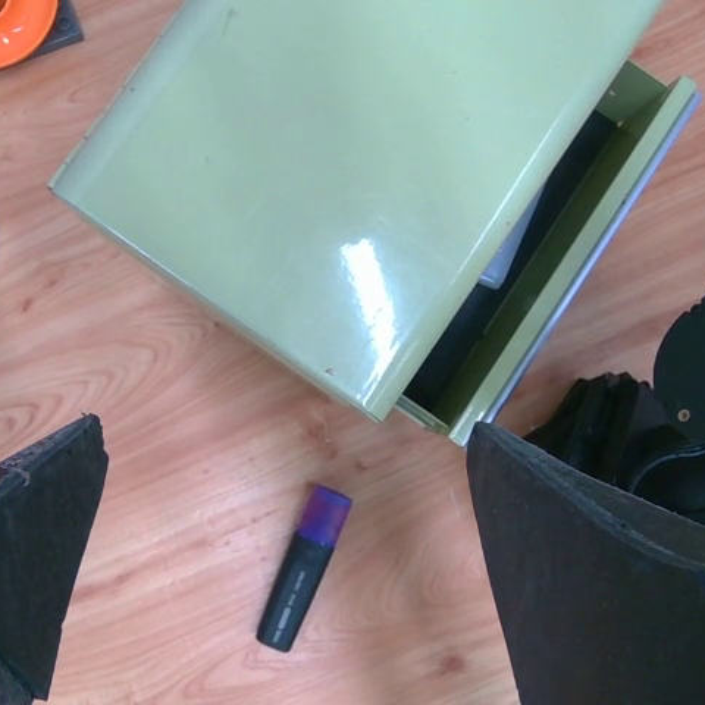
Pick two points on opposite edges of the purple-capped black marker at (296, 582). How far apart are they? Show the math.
True span ≈ 10.5 cm
Opposite edges: (270, 647), (334, 492)
Span in the image = √((334 - 270)² + (647 - 492)²) = 168 px
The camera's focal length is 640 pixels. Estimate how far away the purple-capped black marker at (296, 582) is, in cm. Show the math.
Depth = focal length × true span / span in the image = 640 × 10.5 / 168 = 40.0 cm
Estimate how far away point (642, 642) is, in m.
0.077
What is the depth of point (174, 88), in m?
0.220
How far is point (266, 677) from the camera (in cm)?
40.8
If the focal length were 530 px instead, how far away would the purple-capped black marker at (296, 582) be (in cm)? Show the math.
Depth = focal length × true span / span in the image = 530 × 10.5 / 168 = 33.1 cm
